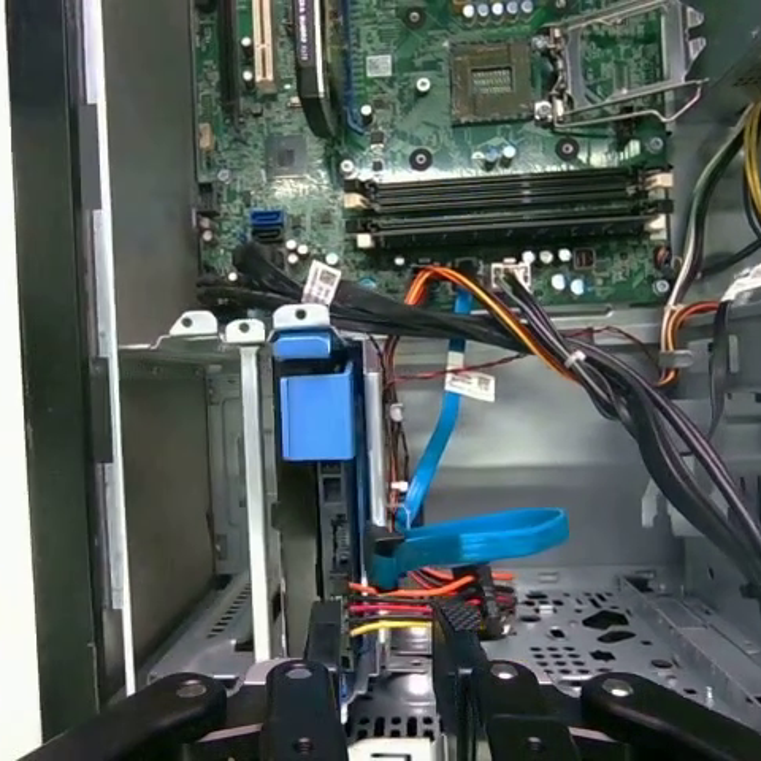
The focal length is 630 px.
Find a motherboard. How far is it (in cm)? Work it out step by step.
Location: (382, 138)
Endpoints: (198, 152), (666, 152)
Size in the image = 666 - 198 = 468 px
Actual size ≈ 24.4 cm
Depth = focal length × actual size / size in the image = 630 × 24.4 / 468 = 32.8 cm
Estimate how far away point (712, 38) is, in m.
0.280
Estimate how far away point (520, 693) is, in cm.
10.5
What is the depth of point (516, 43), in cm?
32.2
